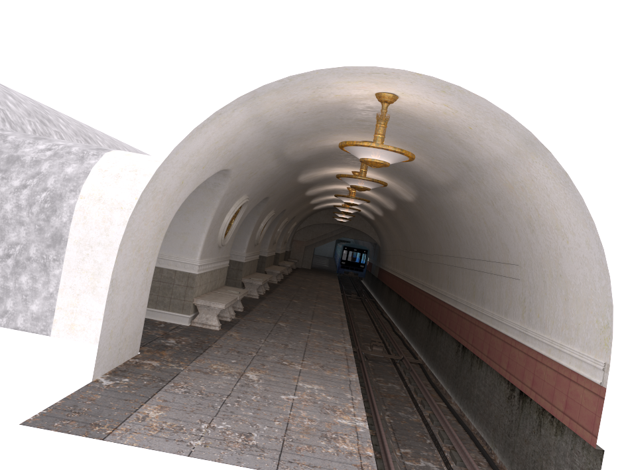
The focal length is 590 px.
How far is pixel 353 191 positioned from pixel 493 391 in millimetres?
7228

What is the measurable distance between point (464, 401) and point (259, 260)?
39.9 feet

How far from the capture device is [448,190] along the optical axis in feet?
38.7

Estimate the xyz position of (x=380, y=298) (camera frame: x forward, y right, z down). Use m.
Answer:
(32.84, 3.80, 3.54)

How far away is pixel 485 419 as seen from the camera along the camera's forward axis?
420 inches

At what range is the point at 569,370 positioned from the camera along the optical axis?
7.37 metres

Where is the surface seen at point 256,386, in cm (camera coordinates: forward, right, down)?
(755, -73, 195)

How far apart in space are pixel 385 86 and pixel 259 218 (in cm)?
1005

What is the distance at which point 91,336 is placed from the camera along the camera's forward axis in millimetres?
8234

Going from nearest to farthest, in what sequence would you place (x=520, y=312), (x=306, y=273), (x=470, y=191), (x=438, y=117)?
(x=438, y=117), (x=520, y=312), (x=470, y=191), (x=306, y=273)

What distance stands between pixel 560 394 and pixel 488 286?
409 centimetres

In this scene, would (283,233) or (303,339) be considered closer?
(303,339)

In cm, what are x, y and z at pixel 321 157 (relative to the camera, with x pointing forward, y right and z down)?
(1330, 19, -174)

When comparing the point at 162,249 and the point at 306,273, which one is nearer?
the point at 162,249

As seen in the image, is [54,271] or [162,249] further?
[162,249]

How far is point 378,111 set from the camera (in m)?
8.66

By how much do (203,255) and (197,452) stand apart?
6.35 meters

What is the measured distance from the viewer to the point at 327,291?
23729mm

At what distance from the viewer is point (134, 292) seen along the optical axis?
752cm

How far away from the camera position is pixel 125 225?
27.1ft

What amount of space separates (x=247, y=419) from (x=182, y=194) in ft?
10.9

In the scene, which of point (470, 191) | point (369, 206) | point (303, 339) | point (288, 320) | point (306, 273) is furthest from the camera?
point (306, 273)

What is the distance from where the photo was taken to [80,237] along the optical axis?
826 cm
